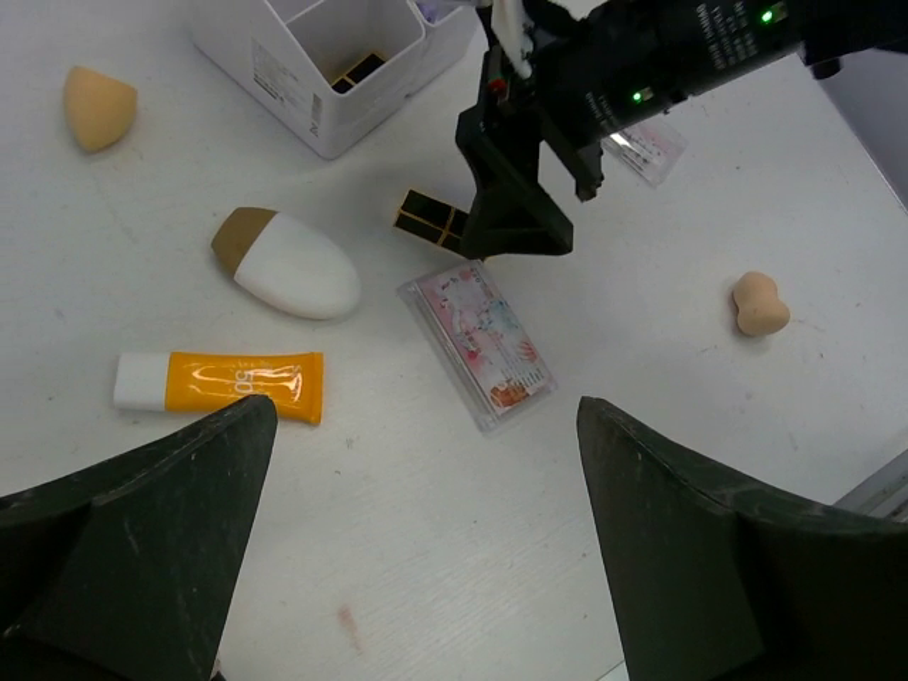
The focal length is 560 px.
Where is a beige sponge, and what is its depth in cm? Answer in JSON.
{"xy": [100, 102], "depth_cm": 35.1}
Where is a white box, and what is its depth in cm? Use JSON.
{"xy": [285, 50], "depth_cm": 34.3}
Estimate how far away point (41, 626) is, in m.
0.067
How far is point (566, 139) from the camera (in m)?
0.288
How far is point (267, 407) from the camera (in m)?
0.149
